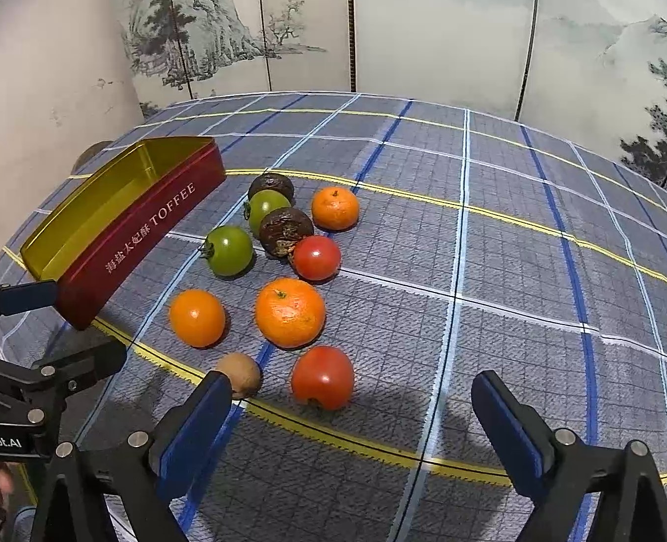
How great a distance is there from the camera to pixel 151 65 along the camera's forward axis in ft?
3.763

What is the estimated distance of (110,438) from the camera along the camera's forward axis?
0.439 ft

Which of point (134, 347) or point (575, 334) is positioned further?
point (134, 347)

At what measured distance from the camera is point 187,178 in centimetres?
26.8

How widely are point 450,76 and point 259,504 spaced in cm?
94.0

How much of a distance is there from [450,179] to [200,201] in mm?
264

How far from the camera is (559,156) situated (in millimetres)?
350

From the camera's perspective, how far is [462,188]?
28.1 cm

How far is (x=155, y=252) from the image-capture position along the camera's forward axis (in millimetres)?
248

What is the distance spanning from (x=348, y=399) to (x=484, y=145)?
0.379 meters

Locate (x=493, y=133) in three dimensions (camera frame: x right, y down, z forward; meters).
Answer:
(0.243, -0.218, 0.389)

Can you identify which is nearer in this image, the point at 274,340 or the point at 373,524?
the point at 373,524

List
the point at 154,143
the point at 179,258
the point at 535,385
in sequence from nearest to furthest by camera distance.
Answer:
the point at 535,385
the point at 179,258
the point at 154,143

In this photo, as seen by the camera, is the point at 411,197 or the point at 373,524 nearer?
the point at 373,524

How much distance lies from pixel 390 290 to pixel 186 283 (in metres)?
0.155

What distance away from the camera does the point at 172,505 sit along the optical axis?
111 millimetres

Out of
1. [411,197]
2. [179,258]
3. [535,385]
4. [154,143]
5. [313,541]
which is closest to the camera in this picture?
[313,541]

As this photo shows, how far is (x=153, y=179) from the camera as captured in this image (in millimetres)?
363

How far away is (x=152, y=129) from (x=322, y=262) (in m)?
0.615

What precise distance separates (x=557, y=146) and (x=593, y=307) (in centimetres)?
36.0

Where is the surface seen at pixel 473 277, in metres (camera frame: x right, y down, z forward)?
(0.100, 0.004, 0.203)

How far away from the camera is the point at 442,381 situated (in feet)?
0.508

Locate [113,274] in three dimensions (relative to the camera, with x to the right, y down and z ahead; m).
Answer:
(-0.193, 0.000, 0.215)
